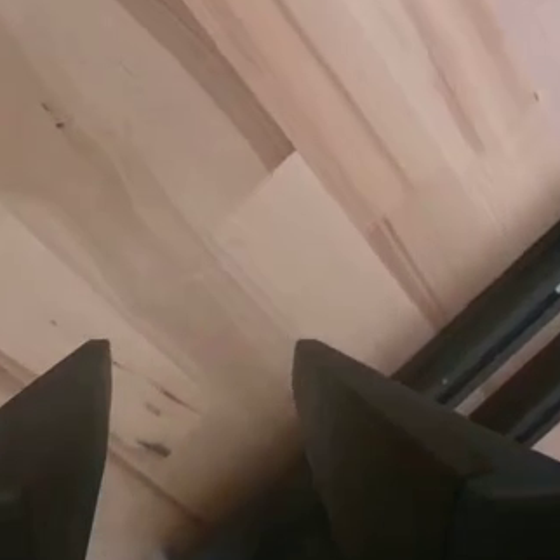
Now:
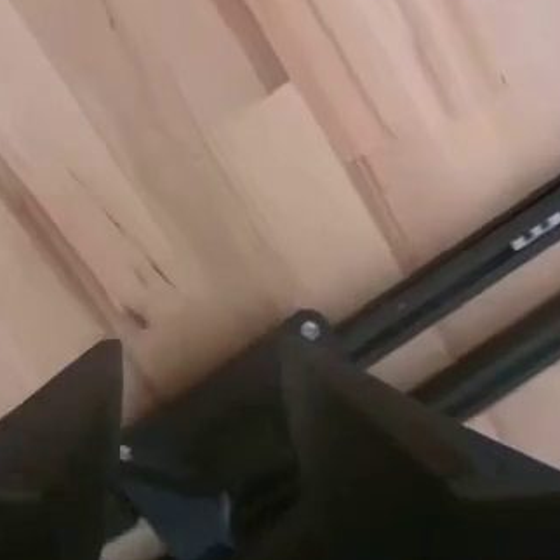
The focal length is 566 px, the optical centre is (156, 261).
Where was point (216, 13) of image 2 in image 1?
[194, 85]
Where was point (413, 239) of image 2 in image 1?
[442, 296]
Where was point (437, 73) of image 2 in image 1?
[462, 105]
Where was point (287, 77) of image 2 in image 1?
[292, 147]
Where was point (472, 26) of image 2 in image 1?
[499, 39]
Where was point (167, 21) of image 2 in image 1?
[133, 109]
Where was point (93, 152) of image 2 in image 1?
[69, 290]
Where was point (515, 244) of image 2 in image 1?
[559, 287]
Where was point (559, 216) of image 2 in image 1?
out of view
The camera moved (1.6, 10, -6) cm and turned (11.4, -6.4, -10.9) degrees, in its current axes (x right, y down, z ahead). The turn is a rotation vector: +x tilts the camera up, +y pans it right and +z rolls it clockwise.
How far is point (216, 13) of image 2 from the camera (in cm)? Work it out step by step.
Same point in image 1: (194, 85)
Lens distortion: small
With the camera's turn undone = (194, 85) rotated by (-11.4, 6.4, 10.9) degrees = (277, 216)
Disparity in y = 216 - 13 = 203 px
Pixels from centre = 216 - 261 = -45 px
Depth = (focal length * move down - pixels from centre * move ahead) / disparity = (566 * 10 - (-45) * (-6)) / 203 = (5660 - 270) / 203 = 5390 / 203 = 26.6 cm
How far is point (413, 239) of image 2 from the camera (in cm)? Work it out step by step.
Same point in image 1: (442, 296)
Lens distortion: small
With the camera's turn undone = (442, 296) rotated by (-11.4, 6.4, 10.9) degrees = (517, 485)
Disparity in y = 485 - 239 = 246 px
Pixels from centre = 485 - 261 = 224 px
Depth = (focal length * move down - pixels from centre * move ahead) / disparity = (566 * 10 - 224 * (-6)) / 246 = (5660 - (-1344)) / 246 = 7004 / 246 = 28.5 cm
